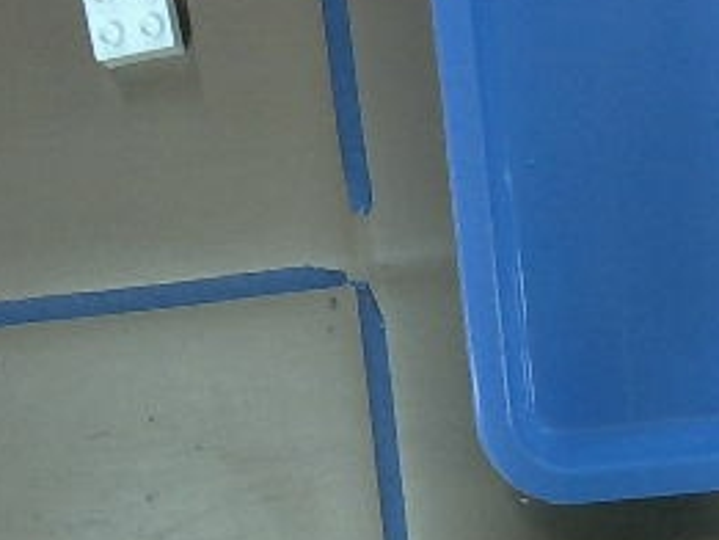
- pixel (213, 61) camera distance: 20.8 inches
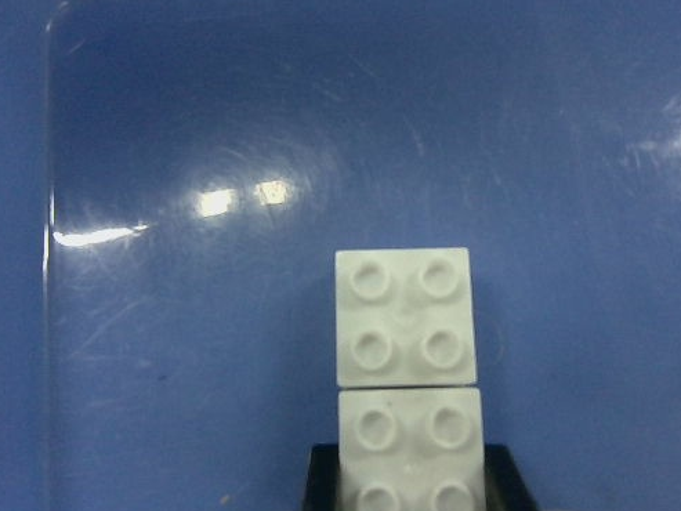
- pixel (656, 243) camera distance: 6.7 inches
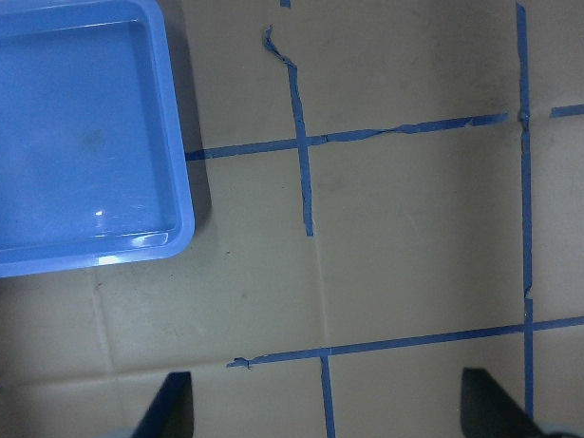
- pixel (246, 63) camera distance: 17.7 inches
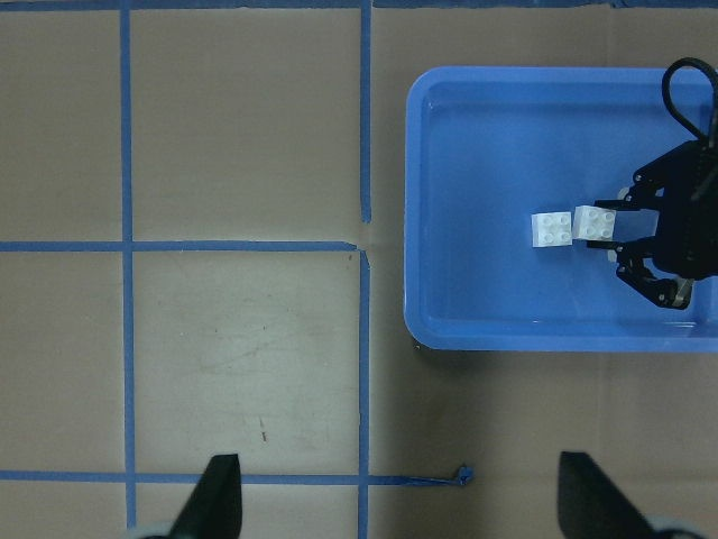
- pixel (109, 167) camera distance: 20.8 inches
